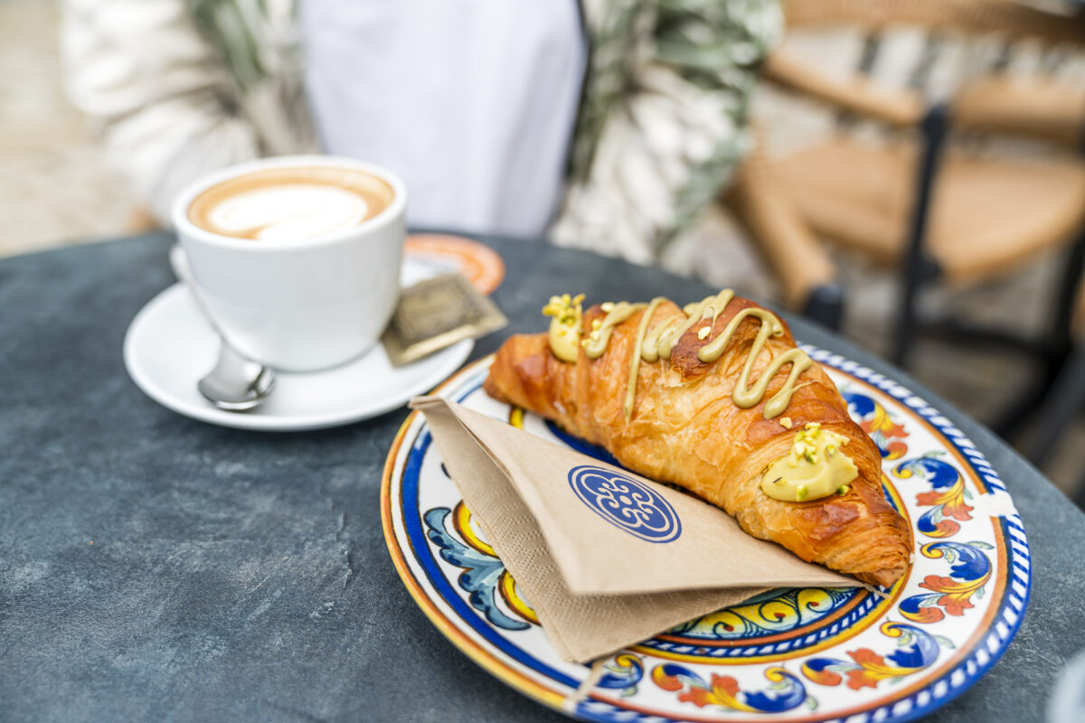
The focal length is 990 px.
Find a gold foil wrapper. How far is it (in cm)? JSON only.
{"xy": [438, 318], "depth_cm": 45.9}
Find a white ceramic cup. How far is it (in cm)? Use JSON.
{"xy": [299, 277], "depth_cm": 40.8}
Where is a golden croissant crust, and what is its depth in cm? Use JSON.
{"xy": [712, 430], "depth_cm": 35.3}
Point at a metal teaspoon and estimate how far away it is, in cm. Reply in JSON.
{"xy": [230, 365], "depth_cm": 42.9}
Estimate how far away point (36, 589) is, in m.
0.341
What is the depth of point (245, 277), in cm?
40.6
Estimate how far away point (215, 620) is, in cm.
32.8
